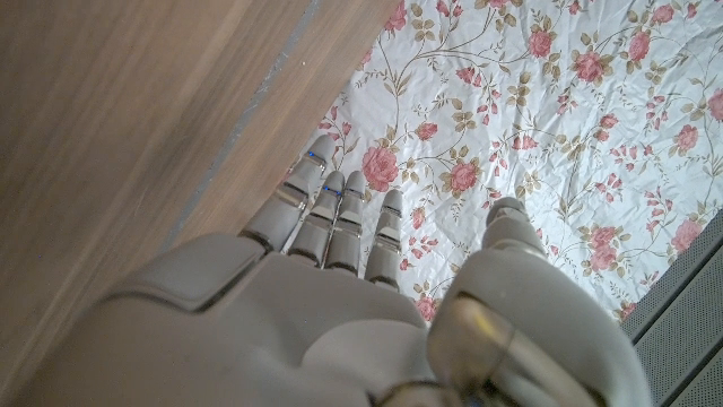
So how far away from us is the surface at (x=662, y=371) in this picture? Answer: Looks like 99.6 cm.
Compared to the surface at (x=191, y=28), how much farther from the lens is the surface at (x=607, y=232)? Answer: Roughly 41.9 cm farther from the camera.
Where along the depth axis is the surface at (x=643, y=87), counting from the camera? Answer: The depth is 51.8 cm.
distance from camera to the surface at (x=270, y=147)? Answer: I'd estimate 34.3 cm.
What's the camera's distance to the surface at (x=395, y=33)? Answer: Close to 47.8 cm.
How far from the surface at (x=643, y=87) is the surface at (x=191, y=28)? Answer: 78.0 cm
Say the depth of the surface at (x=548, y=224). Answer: The camera is 54.9 cm from the surface at (x=548, y=224).
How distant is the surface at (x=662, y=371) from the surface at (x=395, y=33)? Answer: My estimate is 152.1 cm.
